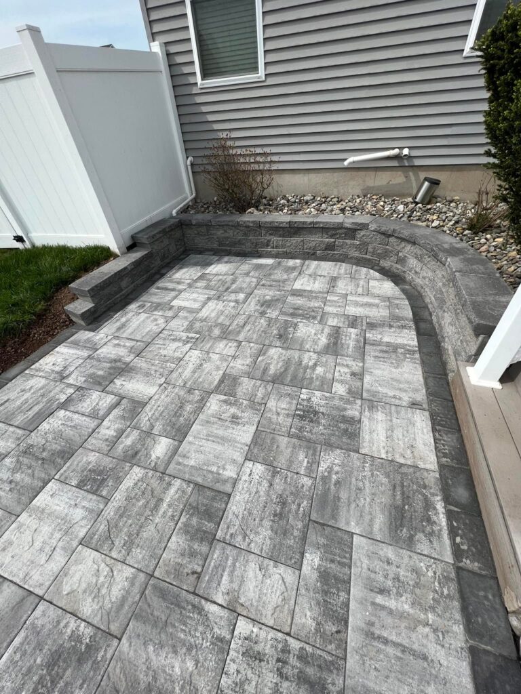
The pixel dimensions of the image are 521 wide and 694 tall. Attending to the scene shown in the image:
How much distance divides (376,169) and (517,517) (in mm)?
4674

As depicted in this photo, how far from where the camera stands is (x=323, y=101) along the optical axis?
14.2 ft

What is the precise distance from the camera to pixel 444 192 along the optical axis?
446 cm

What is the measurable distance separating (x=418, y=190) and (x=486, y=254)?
1867mm

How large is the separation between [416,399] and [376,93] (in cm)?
416

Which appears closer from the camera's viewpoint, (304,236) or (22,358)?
(22,358)

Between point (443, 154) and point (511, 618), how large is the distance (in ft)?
16.3

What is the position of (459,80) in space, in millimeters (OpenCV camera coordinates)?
(2425, -3251, 3777)

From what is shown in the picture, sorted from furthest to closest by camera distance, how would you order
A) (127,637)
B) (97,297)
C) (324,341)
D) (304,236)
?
(304,236) > (97,297) > (324,341) > (127,637)

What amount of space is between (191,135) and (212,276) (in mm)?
2674

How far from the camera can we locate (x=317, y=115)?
4438 mm

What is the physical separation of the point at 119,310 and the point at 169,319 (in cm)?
70

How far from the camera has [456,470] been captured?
1865mm

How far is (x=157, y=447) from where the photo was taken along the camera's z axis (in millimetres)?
2129

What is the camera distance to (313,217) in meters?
4.18

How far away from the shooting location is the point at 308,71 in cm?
420

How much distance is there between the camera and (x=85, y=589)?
1.52 meters

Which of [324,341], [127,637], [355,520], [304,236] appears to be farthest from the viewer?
[304,236]

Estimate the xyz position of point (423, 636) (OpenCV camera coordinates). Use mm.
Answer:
(692, 1227, 1315)

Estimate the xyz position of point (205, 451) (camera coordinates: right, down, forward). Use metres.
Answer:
(-0.36, 0.70, 2.07)

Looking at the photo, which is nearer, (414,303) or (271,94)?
(414,303)

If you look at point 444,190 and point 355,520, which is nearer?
point 355,520

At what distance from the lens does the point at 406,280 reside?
3.67m
